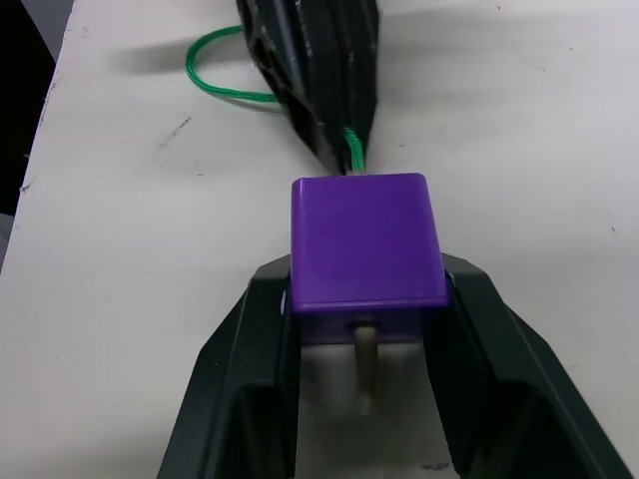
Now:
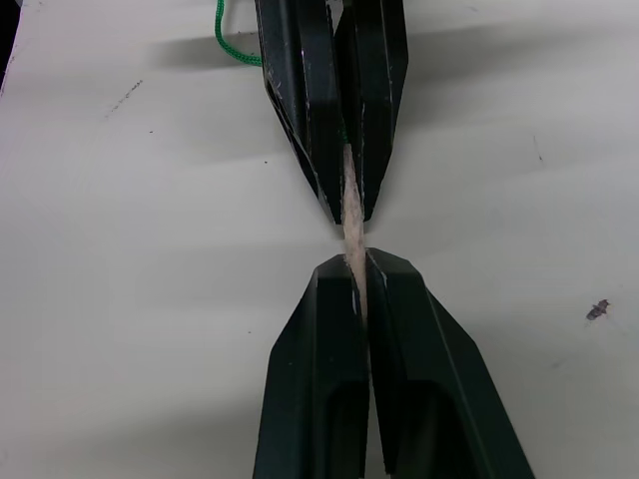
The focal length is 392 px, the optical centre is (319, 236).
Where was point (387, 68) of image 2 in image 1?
moved
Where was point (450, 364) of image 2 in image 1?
on the gripper
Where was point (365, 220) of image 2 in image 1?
moved
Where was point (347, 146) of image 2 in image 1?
moved
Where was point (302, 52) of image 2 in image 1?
moved
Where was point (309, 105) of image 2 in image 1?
moved
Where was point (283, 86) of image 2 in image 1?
moved
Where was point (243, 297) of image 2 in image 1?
hidden
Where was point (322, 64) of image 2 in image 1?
moved
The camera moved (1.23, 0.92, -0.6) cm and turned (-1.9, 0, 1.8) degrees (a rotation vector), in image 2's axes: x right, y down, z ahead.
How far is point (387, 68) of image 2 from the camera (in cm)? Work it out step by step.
Match in image 1: it moved, so can't triangulate
Estimated depth ≈ 9.1 cm
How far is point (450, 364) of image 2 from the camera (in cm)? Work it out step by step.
Match in image 1: it moves with the camera, so can't triangulate
Estimated depth ≈ 6.0 cm
